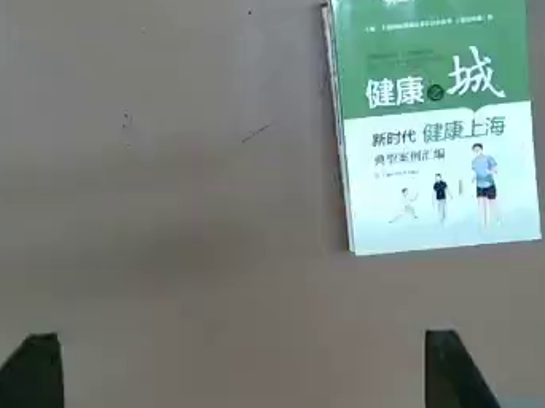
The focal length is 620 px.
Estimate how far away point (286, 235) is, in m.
0.61
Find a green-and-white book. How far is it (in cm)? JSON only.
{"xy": [427, 59], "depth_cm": 55.3}
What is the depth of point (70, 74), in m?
0.59
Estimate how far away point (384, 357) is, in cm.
61.6
